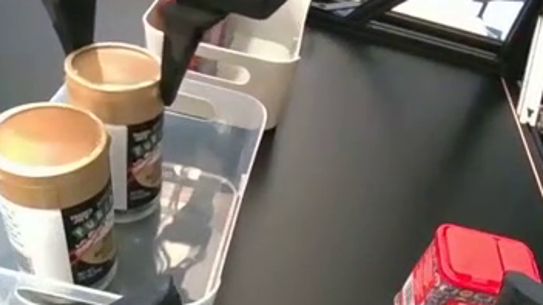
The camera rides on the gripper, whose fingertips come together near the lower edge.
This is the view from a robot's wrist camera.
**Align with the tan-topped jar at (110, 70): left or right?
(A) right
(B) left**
B

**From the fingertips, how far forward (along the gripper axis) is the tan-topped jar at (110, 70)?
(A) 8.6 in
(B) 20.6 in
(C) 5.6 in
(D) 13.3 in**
A

